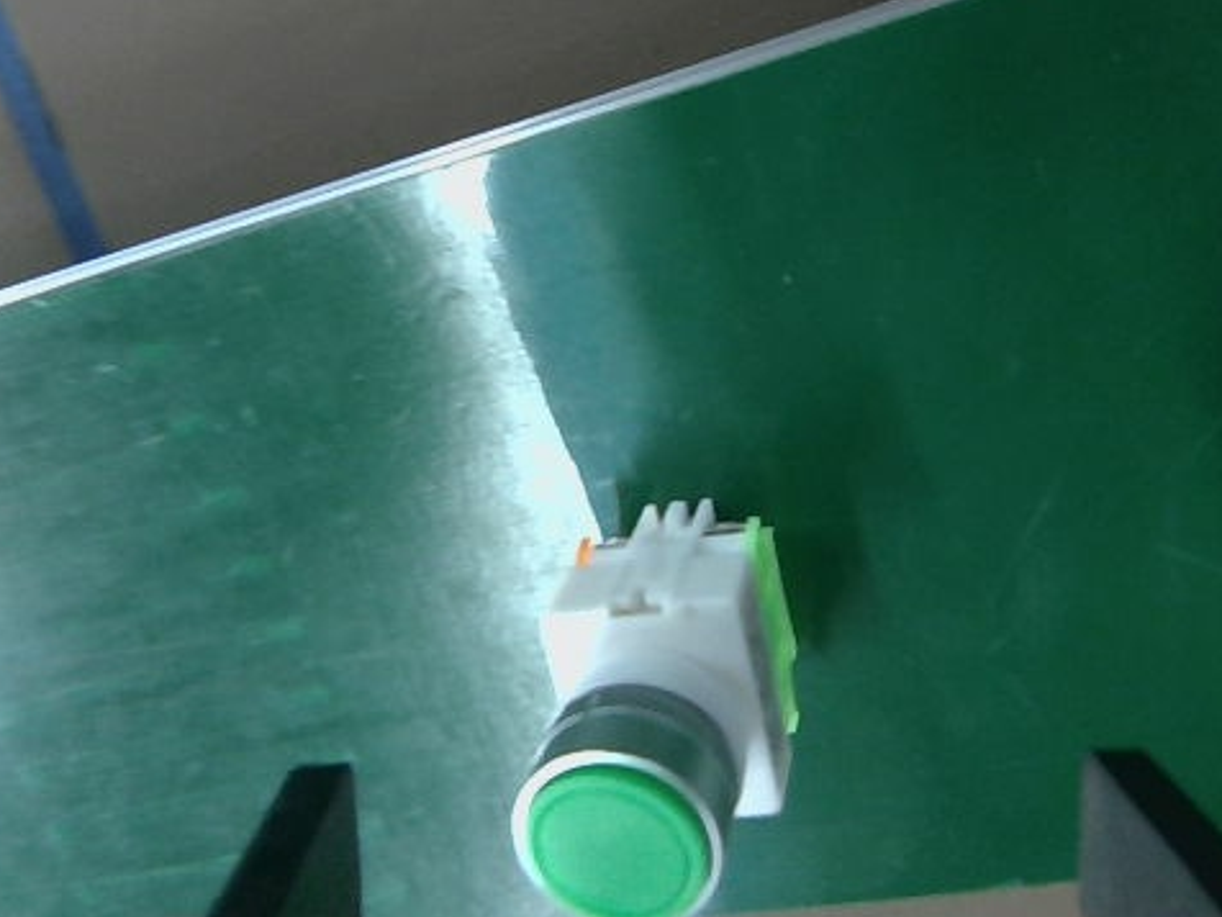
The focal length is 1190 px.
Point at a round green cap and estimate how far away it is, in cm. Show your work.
Location: (619, 843)
Edges: (530, 847), (709, 847)
Span in the image = 709 - 530 = 179 px
Real span ≈ 2.7 cm
Distance from the camera = focal length * real span / span in the image = 1190 * 2.7 / 179 = 17.9 cm
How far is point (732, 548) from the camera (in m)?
0.19
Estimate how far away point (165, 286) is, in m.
0.22
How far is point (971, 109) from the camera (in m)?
0.17
